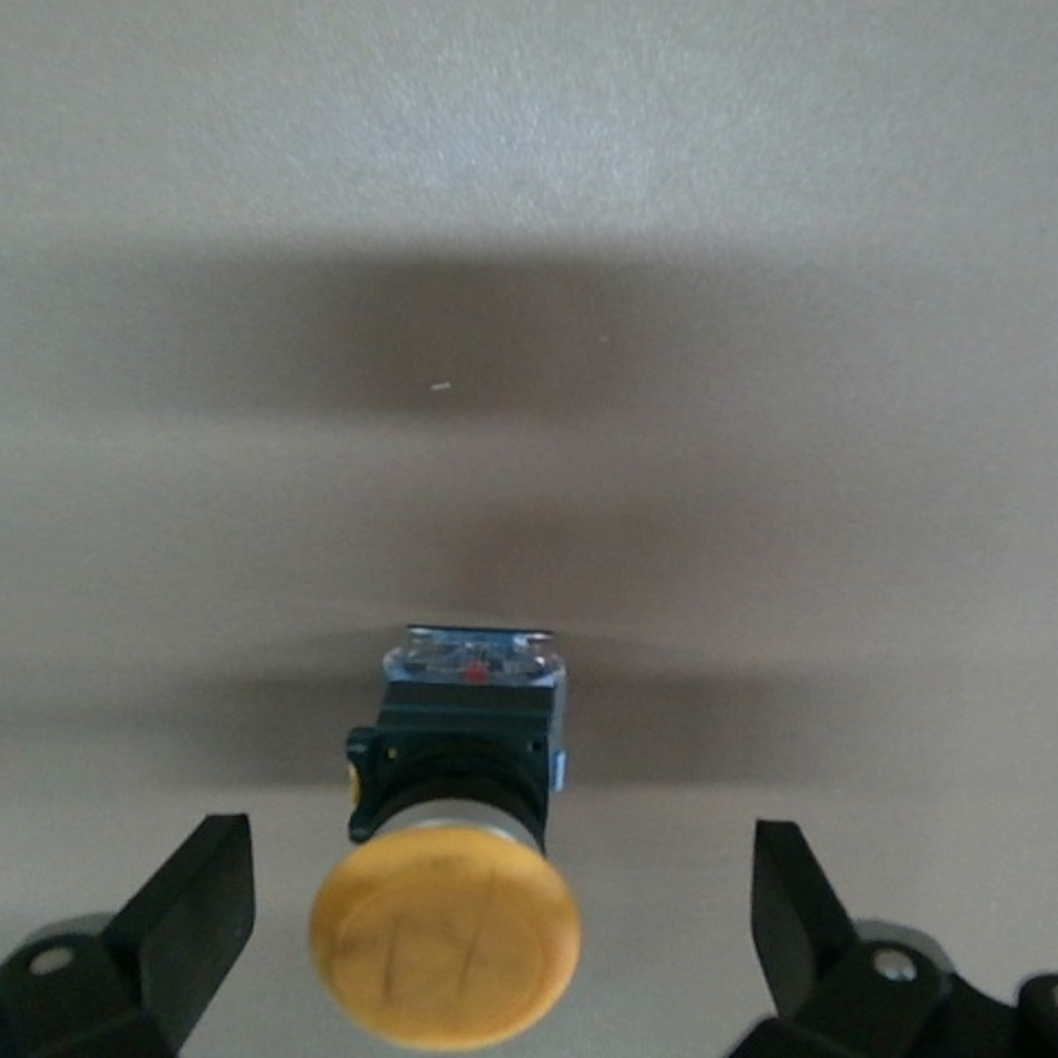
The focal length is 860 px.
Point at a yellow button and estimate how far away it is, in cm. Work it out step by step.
Location: (446, 926)
Edges: (311, 938), (578, 938)
Apparent span = 578 - 311 = 267 px
Real span ≈ 3.8 cm
Depth = focal length * real span / apparent span = 860 * 3.8 / 267 = 12.2 cm
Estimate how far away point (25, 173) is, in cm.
15.1
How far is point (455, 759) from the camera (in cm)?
14.3
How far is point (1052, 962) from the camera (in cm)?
22.0
